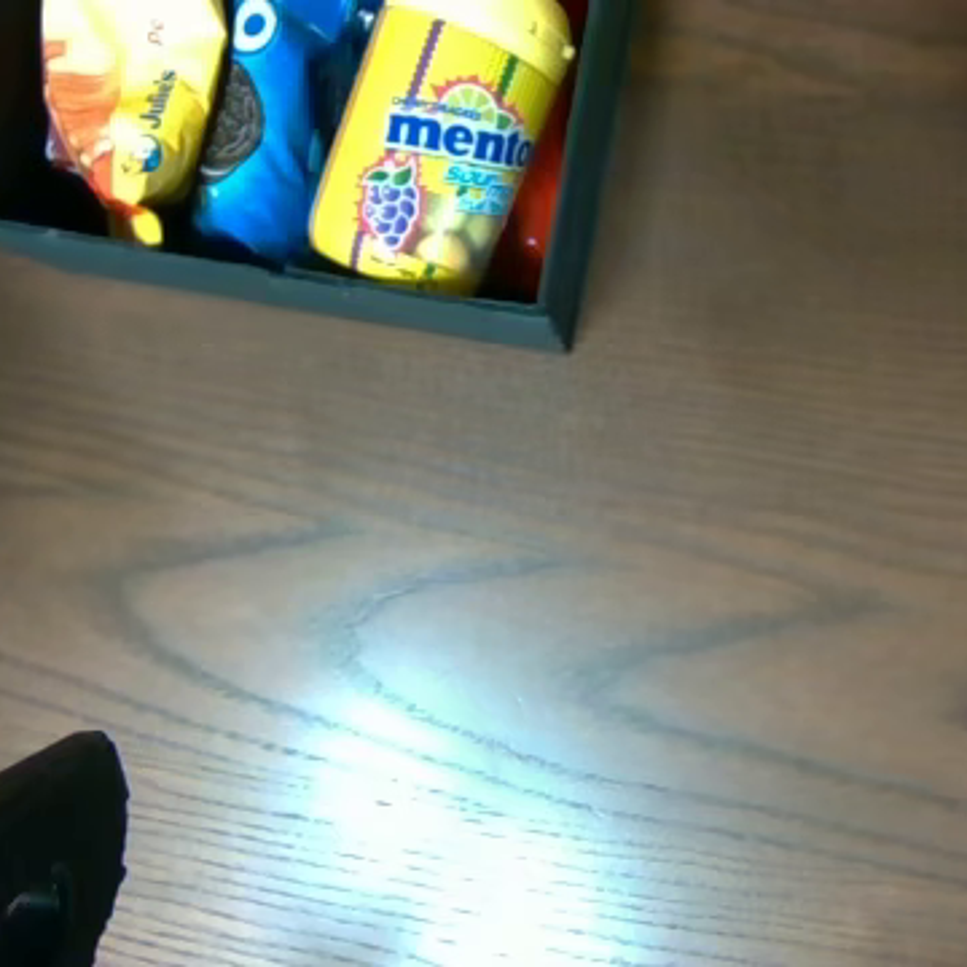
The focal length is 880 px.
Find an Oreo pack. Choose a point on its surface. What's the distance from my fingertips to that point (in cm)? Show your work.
Where the fingertips would meet: at (535, 800), depth ≈ 9.5 cm
Oreo pack: at (261, 162), depth ≈ 26.5 cm
Ahead = object depth − fingertip depth = 26.5 − 9.5 = 17.0 cm
Right of the fingertips ≈ -8.4 cm
Down from the fingertips ≈ -13.2 cm
Total distance = √(ahead² + right² + down²) = √(17.0² + (-8.4)² + (-13.2)²) = 23.1 cm
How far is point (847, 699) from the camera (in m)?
0.312
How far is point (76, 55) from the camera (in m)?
0.254
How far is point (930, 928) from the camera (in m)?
0.308
